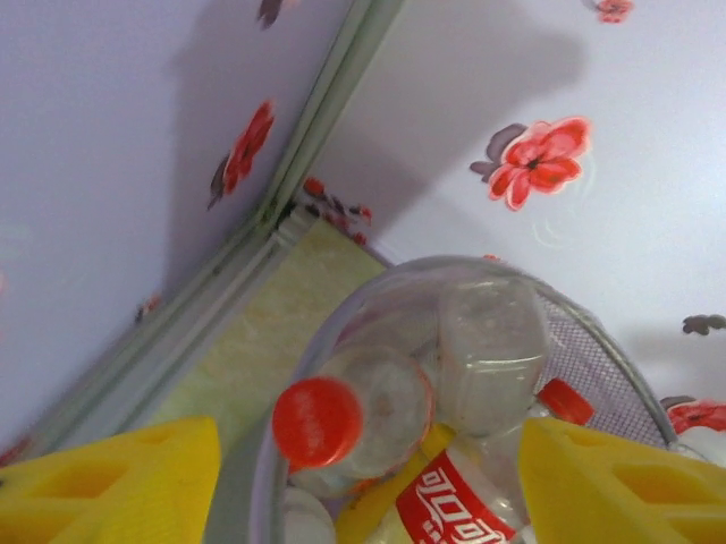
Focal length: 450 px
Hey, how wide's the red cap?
To grasp the red cap, the gripper must open about 30 mm.
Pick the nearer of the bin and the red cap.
Looking at the bin and the red cap, the camera sits closer to the red cap.
